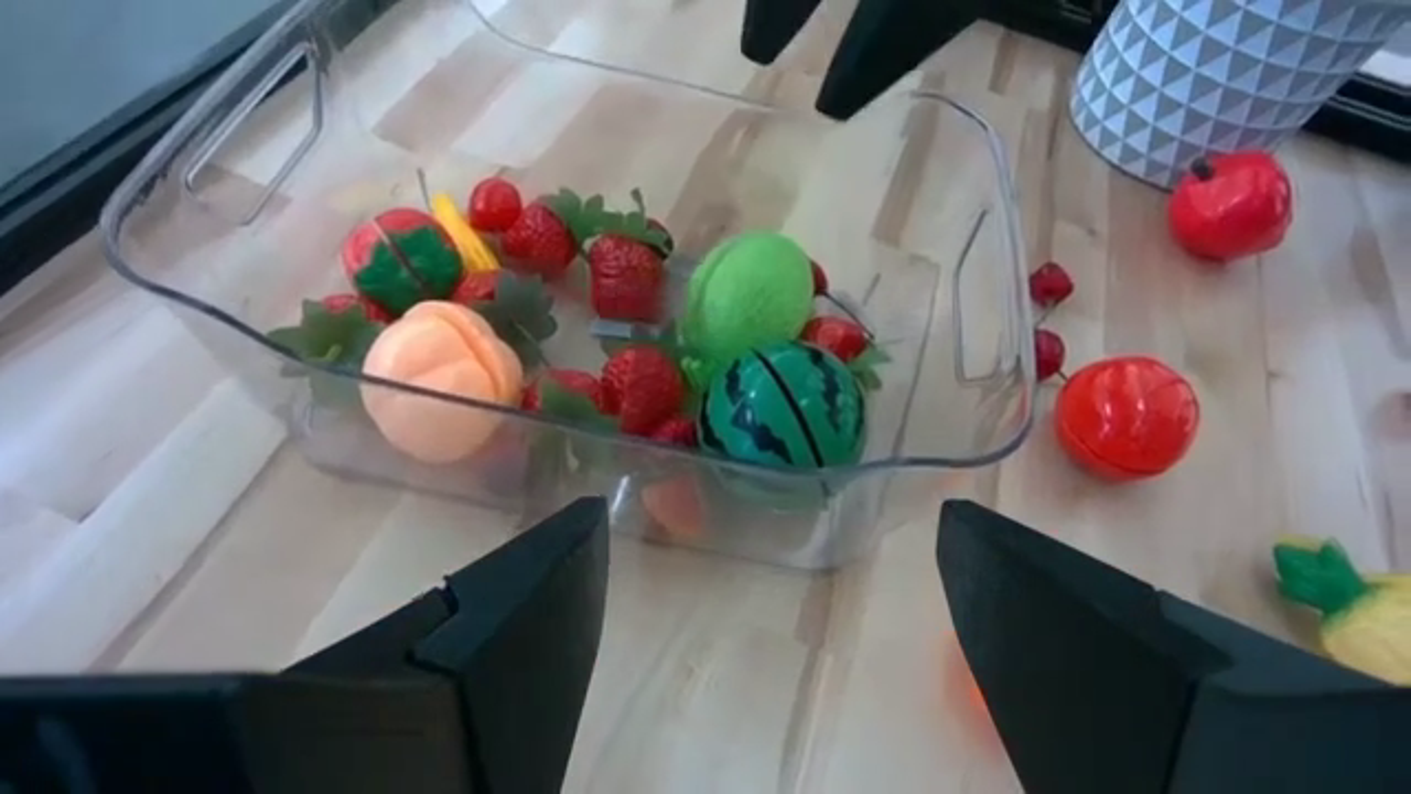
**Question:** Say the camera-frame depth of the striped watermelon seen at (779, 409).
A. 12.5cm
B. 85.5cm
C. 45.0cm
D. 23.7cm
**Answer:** D.

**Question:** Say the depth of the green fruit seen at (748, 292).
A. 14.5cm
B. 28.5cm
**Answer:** B.

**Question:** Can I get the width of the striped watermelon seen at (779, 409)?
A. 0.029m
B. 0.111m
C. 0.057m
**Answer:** C.

